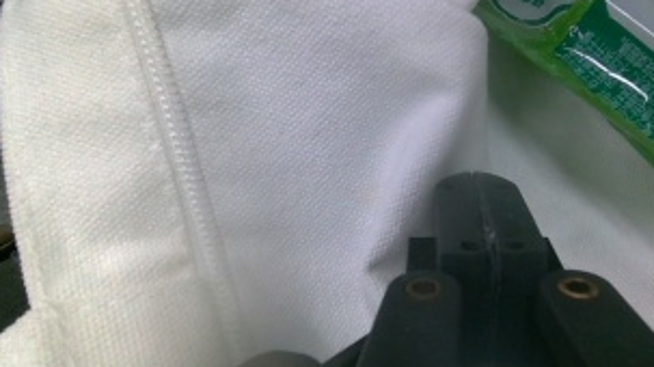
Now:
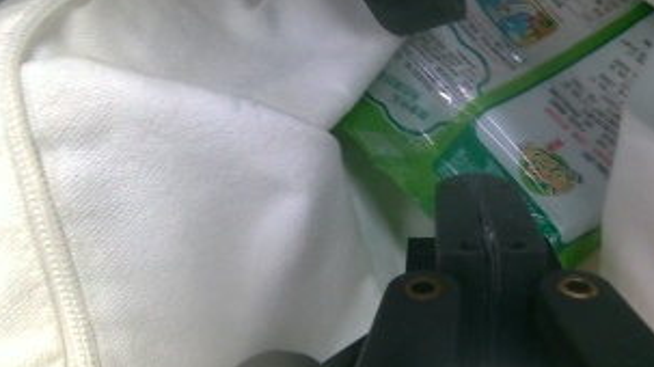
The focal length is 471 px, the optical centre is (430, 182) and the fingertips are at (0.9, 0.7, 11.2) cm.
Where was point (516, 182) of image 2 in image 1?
out of view
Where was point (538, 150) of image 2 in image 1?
out of view
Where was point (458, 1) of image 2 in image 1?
out of view
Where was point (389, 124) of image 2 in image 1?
[502, 15]
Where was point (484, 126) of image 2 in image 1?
[614, 3]
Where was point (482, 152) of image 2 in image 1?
[616, 29]
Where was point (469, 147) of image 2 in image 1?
[598, 28]
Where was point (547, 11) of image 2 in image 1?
out of view
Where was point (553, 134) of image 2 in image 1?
out of view
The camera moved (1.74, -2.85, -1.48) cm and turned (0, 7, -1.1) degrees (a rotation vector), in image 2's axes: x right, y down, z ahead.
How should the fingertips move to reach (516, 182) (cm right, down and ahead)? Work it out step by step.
Match in image 1: out of view, so can't triangulate
Depth ≈ 13.1 cm
Right of the camera = (x - centre x) · depth / focal length = (516 - 430) · 13.1 / 471 = 2.4 cm
Down from the camera = (y - centre y) · depth / focal length = (182 - 182) · 13.1 / 471 = 0.0 cm
Offset = (right, down, depth) - fingertips = (2.4, 0.0, 13.1) - (0.9, 0.7, 11.2) = (1.5, -0.7, 1.9) cm
Between the fingers? no
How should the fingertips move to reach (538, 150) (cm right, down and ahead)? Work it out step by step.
Match in image 1: out of view, so can't triangulate
Depth ≈ 13.4 cm
Right of the camera = (x - centre x) · depth / focal length = (538 - 430) · 13.4 / 471 = 3.1 cm
Down from the camera = (y - centre y) · depth / focal length = (150 - 182) · 13.4 / 471 = -0.9 cm
Offset = (right, down, depth) - fingertips = (3.1, -0.9, 13.4) - (0.9, 0.7, 11.2) = (2.2, -1.6, 2.2) cm
Between the fingers? no
